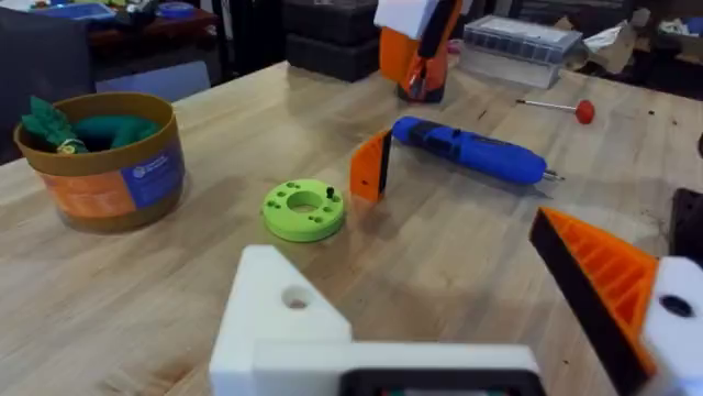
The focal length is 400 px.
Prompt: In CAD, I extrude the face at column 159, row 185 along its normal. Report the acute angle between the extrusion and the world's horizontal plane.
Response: about 7°

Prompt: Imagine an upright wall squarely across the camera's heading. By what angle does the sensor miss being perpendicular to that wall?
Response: about 53°

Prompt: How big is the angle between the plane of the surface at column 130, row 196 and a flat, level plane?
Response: about 84°

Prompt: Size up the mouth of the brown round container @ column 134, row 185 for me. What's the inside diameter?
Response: about 129 millimeters

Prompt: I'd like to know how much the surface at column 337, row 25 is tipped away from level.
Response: about 86°

